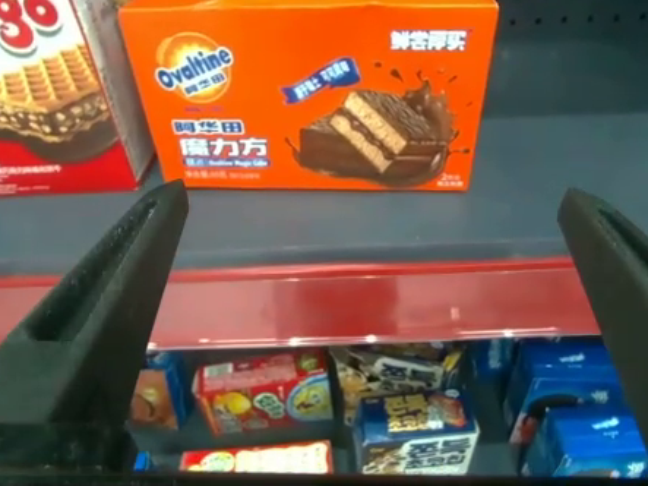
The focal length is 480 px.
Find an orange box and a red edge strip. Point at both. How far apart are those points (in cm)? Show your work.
Orange box: pixel (310, 84), depth ≈ 22.2 cm
Red edge strip: pixel (404, 302), depth ≈ 21.8 cm
Difference in the image plane ≈ 10.9 cm
Depth difference = 22.2 − 21.8 = 0.4 cm
Distance = √(difference in the image plane² + depth difference²) = √(10.9² + 0.4²) = 10.9 cm
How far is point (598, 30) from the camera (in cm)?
43.3
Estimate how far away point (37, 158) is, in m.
0.241
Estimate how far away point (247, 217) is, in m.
0.239
